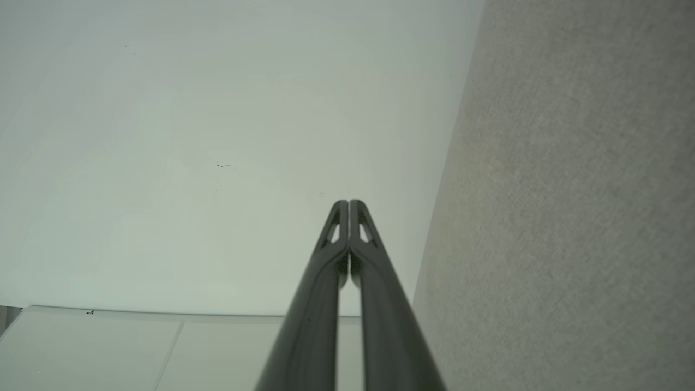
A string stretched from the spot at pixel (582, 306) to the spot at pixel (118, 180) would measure 0.93 meters.
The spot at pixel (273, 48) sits 0.51 meters from the camera.
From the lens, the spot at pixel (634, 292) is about 0.12 meters away.
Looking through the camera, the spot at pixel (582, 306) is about 0.15 meters away.
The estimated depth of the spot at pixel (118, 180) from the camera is 0.69 meters.
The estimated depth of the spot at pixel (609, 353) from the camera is 0.14 meters.
